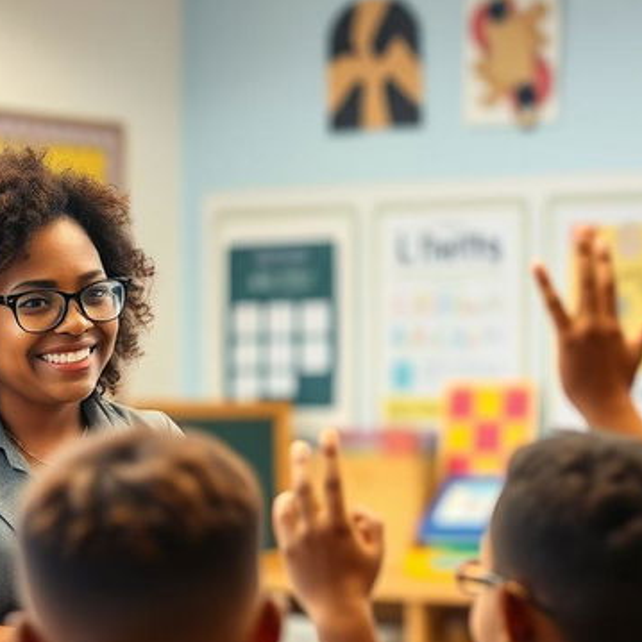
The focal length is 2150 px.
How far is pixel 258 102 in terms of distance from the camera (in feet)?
21.9

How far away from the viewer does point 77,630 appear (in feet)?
4.87

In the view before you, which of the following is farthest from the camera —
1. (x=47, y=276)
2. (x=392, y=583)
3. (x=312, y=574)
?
(x=392, y=583)

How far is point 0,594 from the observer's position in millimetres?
2366

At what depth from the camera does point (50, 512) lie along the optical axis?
1.50 m

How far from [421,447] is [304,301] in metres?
0.67

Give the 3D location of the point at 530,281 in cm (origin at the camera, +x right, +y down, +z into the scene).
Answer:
(61, -11, 624)

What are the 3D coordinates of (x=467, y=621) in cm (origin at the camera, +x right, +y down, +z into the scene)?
(39, 80, 575)

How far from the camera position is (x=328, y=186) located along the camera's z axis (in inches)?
258

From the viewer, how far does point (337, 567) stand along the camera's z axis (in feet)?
5.53

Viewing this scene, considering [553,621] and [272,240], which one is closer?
[553,621]

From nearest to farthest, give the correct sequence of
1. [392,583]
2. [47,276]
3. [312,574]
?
[312,574] < [47,276] < [392,583]

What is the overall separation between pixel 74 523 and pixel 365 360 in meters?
5.03

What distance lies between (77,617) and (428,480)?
4737mm

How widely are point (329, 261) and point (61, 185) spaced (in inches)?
157

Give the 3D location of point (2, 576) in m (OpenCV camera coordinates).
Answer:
(-0.35, 0.28, 2.36)

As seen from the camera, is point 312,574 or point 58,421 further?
point 58,421

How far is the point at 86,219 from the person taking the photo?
8.64 feet

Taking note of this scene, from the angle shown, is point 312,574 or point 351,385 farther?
point 351,385

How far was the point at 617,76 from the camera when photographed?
6.08m

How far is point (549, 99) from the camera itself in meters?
6.18

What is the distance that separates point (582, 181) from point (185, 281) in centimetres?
139

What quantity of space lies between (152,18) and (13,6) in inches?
22.1
